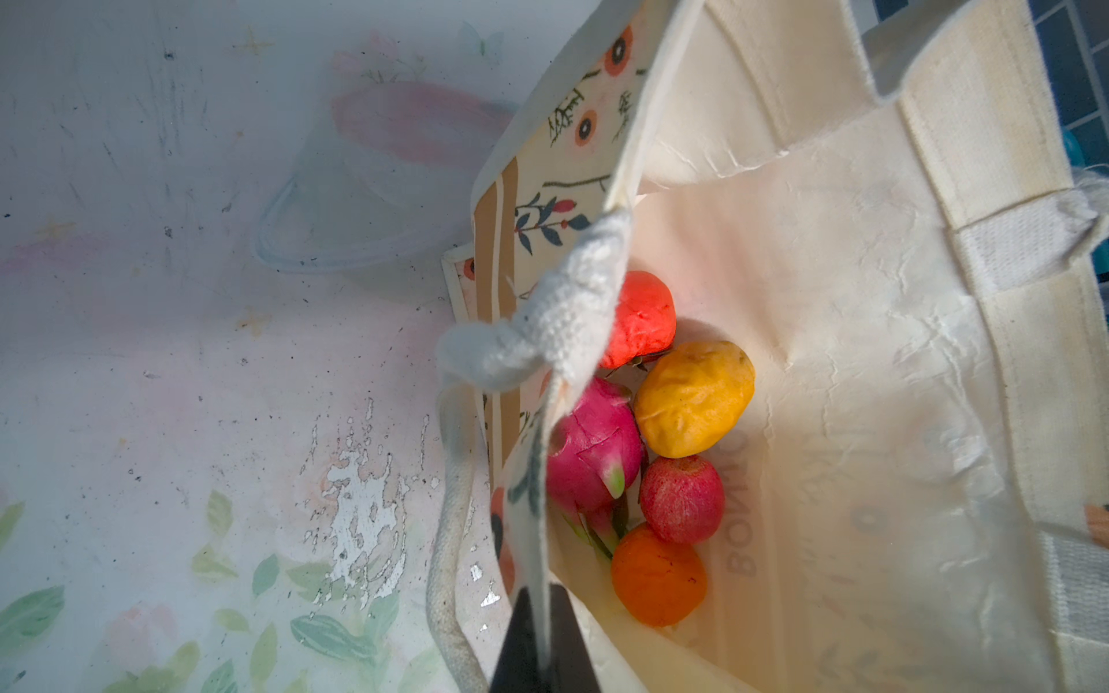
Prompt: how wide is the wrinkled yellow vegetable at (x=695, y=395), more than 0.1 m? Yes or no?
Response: no

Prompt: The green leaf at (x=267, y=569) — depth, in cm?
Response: Looks like 29.1 cm.

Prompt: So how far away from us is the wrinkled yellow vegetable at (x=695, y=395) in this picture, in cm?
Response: That's 25.4 cm.

